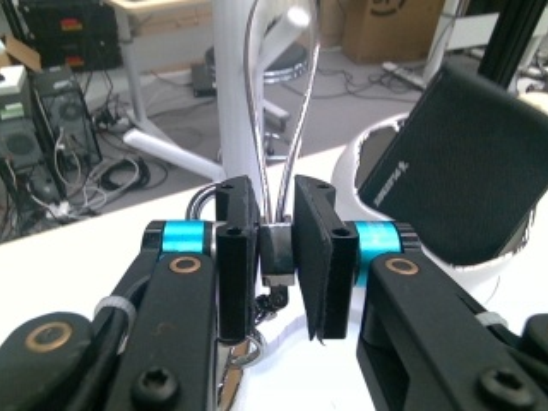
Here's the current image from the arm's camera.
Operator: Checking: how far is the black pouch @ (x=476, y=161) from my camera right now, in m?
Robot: That's 0.250 metres.
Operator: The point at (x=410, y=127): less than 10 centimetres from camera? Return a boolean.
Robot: false
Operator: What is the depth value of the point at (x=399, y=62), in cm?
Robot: About 264.6 centimetres.
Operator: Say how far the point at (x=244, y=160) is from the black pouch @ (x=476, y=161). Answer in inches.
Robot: 6.3 inches or so.
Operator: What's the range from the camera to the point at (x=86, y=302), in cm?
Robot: 28.2 centimetres, roughly.
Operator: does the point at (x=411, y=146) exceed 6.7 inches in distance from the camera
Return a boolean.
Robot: true
